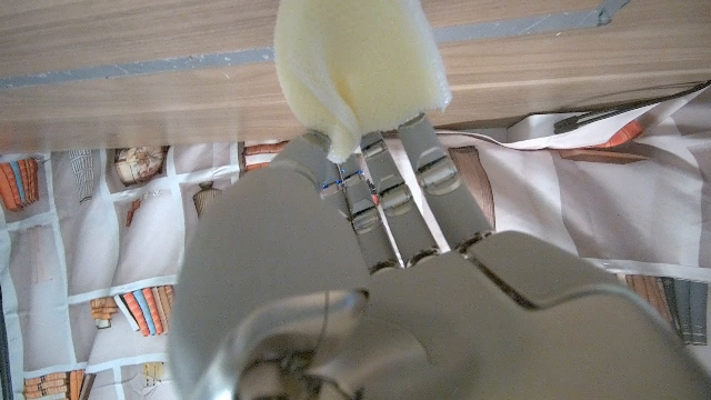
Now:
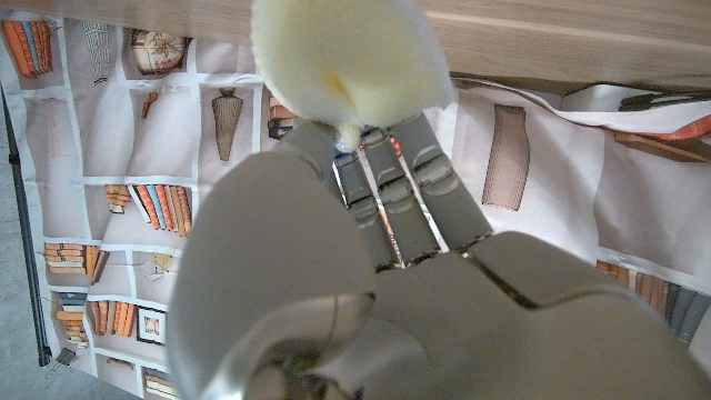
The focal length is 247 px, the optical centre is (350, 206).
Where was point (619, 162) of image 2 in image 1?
[571, 175]
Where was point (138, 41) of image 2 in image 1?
[120, 158]
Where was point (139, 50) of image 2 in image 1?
[121, 165]
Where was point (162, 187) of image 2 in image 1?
[150, 289]
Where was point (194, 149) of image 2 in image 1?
[180, 245]
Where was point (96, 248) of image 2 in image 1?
[80, 372]
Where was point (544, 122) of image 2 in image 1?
[496, 154]
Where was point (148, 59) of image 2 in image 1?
[130, 171]
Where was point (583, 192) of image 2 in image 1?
[549, 209]
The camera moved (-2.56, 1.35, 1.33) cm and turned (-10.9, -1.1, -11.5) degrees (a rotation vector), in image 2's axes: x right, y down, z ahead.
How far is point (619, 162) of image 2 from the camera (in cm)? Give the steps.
Match in image 1: (571, 175)
Lens distortion: small
Corrected for the turn = (571, 175) rotated by (10.9, 1.1, 11.5) degrees = (592, 173)
Shift in x = 592 - 619 = -27 px
Pixels from centre = 592 - 350 = 242 px
Depth = (focal length × move right - pixels from centre × move ahead) / shift = (247 × (-2.56) - 242 × 1.33) / (-27) = (-632.32 - 321.86) / (-27) = -954.18 / (-27) = 35.3 cm
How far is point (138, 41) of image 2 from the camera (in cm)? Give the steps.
Match in image 1: (120, 158)
Lens distortion: small, but non-square pixels can throw off triangulation
Depth ≈ 52.1 cm
